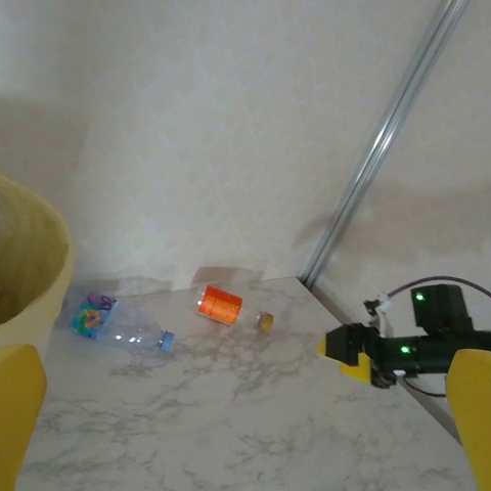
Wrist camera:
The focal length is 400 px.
Teleop here, how wide is the bottle at (220, 306) so I can set the jaws? In millimetres, please. Number only.
57
How much is the distance from the bottle at (220, 306) to the bin at (20, 276)? In millimetres, please. Number only.
413
Compute the real length of the bottle at (220, 306). In millimetres, please. Number only.
160
